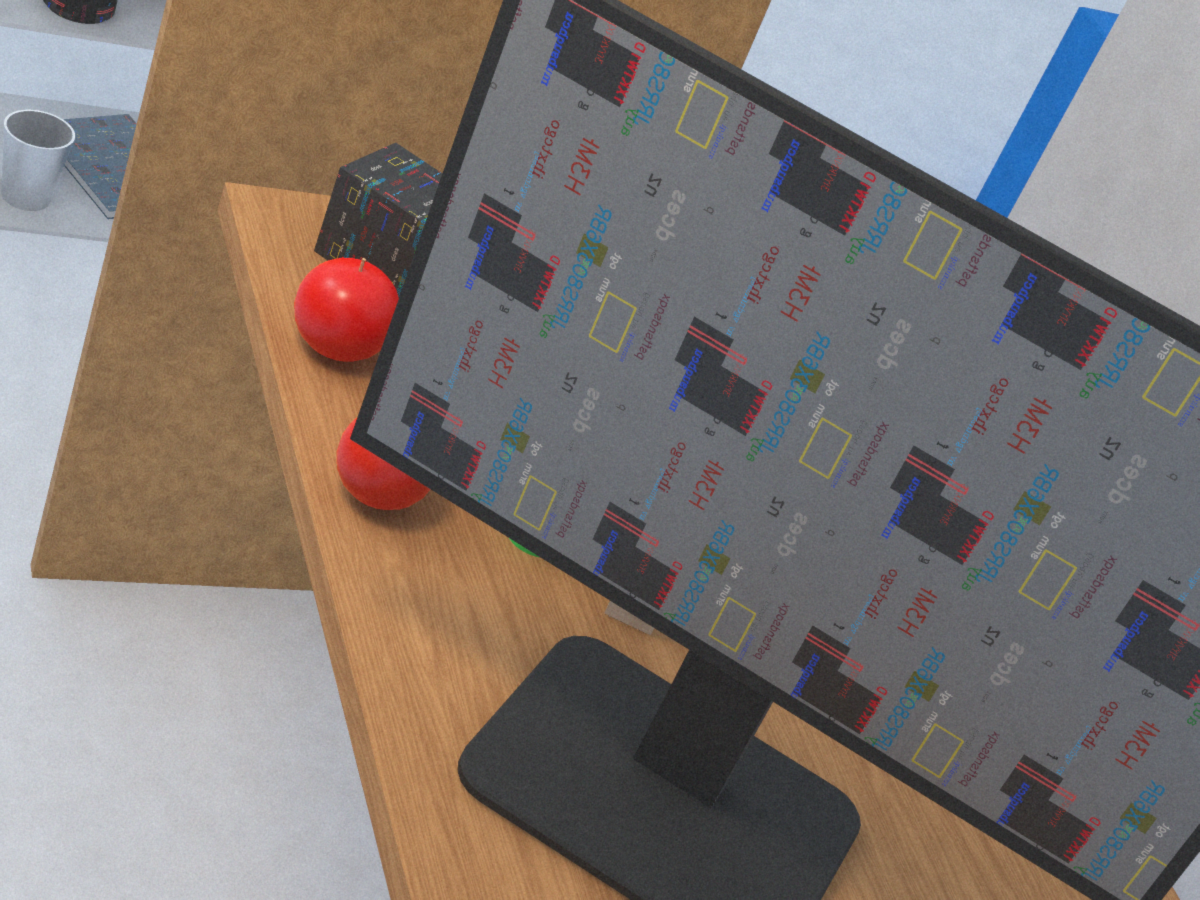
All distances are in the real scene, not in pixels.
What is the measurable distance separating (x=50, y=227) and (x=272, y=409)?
1311 mm

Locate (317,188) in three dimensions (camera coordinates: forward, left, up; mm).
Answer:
(1922, 264, 244)

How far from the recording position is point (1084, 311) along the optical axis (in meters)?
0.976

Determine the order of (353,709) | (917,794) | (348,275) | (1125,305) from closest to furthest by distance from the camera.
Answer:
(1125,305) < (353,709) < (917,794) < (348,275)

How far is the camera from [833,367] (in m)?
1.048

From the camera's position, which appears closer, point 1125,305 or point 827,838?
point 1125,305

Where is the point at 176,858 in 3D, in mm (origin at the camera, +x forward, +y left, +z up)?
(1937, 399, -385)

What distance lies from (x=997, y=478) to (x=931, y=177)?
0.519 ft

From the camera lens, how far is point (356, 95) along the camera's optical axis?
186.5 cm

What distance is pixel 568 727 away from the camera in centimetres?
123.7

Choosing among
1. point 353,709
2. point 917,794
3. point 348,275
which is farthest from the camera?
point 348,275

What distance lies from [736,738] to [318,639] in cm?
110.0

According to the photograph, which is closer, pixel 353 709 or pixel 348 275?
pixel 353 709

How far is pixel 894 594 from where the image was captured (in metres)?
1.092

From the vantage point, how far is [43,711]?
2.018 metres

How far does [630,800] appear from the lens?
1208 millimetres

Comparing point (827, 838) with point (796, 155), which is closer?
point (796, 155)

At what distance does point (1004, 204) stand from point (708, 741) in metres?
2.436

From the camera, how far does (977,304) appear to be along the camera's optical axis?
3.276 feet

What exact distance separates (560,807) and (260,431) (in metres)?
0.999

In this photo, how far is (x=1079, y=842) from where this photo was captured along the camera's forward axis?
110.9 centimetres

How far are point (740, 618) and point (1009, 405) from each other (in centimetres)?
21.2

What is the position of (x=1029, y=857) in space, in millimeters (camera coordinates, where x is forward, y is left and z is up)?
(1128, -236, -223)
